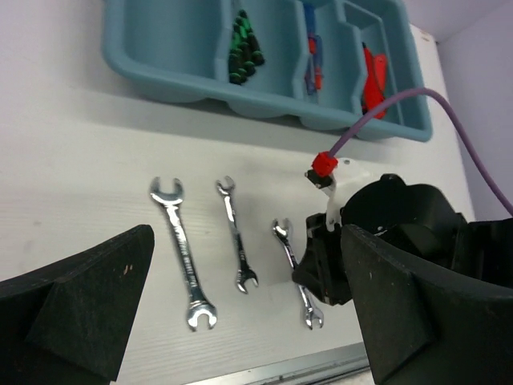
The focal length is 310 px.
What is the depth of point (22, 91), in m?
0.313
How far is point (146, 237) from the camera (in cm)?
14.2
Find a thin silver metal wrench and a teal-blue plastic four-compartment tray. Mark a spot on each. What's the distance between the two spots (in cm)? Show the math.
Thin silver metal wrench: at (244, 273), depth ~ 38.9 cm
Teal-blue plastic four-compartment tray: at (168, 46), depth ~ 40.7 cm
Gap in the image plane ~ 30.9 cm
Depth gap = 40.7 - 38.9 = 1.8 cm
Straight-line distance = sqrt(gap in the image plane**2 + depth gap**2) = sqrt(30.9**2 + 1.8**2) = 31.0 cm
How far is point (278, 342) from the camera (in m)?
0.395
